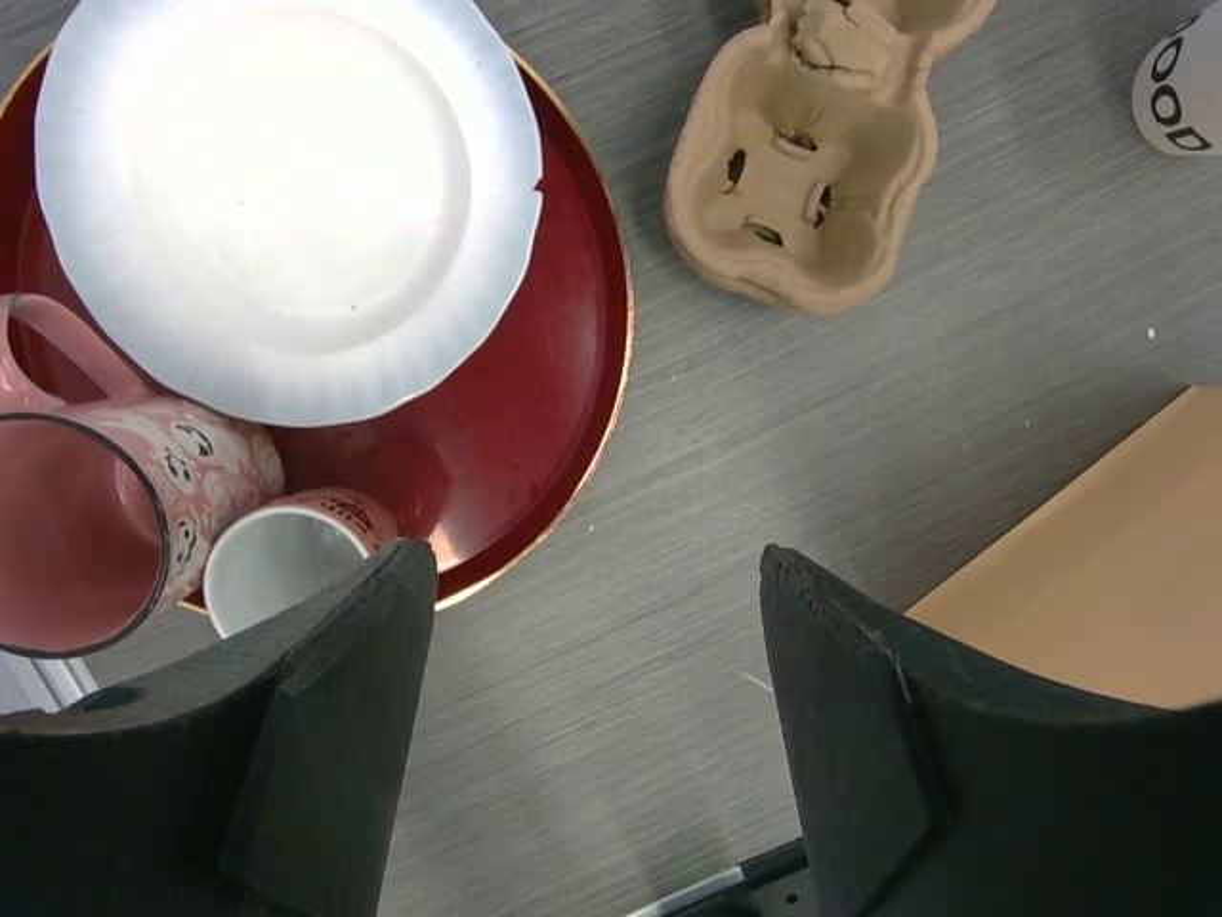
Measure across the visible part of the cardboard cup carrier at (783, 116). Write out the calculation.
True size ≈ 10.2 cm
Opposite edges: (699, 85), (930, 171)
Size in the image = √((930 − 699)² + (171 − 85)²) = 246 px
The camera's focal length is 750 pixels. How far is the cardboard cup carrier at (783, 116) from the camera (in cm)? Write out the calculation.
Depth = focal length × true size ÷ size in the image = 750 × 10.2 ÷ 246 = 31.1 cm
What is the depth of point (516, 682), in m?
0.402
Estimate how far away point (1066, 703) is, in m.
0.069
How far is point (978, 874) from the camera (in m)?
0.067
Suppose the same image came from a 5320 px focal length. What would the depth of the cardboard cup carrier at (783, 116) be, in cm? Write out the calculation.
Depth = focal length × true size ÷ size in the image = 5320 × 10.2 ÷ 246 = 220.6 cm
